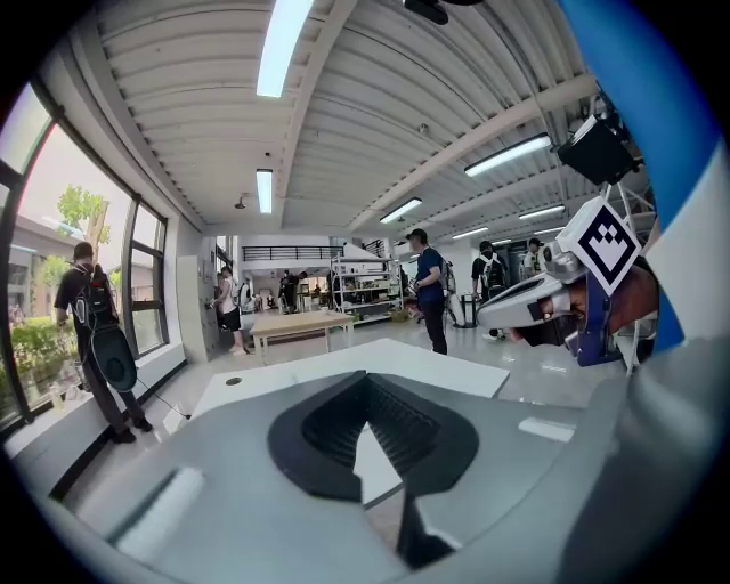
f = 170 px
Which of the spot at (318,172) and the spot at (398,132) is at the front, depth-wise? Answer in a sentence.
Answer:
Of the two, the spot at (318,172) and the spot at (398,132), the one nearest the camera is the spot at (398,132).
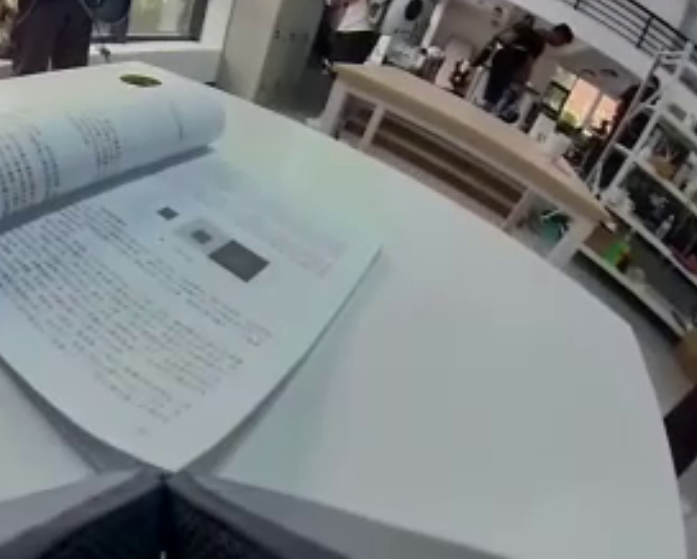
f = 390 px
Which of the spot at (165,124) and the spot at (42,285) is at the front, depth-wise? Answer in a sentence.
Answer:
Of the two, the spot at (165,124) and the spot at (42,285), the one nearest the camera is the spot at (42,285).
